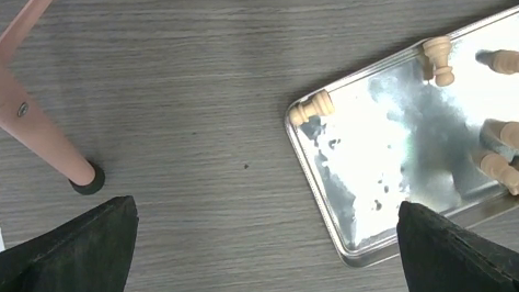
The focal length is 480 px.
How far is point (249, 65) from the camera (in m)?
0.29
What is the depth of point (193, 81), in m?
0.29
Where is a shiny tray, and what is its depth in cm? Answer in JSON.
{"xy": [388, 153], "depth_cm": 30.4}
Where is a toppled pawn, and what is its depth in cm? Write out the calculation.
Pixel: (316, 107)
Opposite edges: (290, 120), (330, 100)
Apparent size = √((330 − 290)² + (120 − 100)²) = 45 px
Real size ≈ 2.7 cm
Depth = focal length × real size / apparent size = 480 × 2.7 / 45 = 28.8 cm
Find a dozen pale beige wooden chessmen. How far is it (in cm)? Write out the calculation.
Pixel: (436, 46)
Opposite edges: (437, 38), (439, 86)
Apparent size = √((439 − 437)² + (86 − 38)²) = 48 px
Real size ≈ 2.8 cm
Depth = focal length × real size / apparent size = 480 × 2.8 / 48 = 28.0 cm
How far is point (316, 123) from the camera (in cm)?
29.7
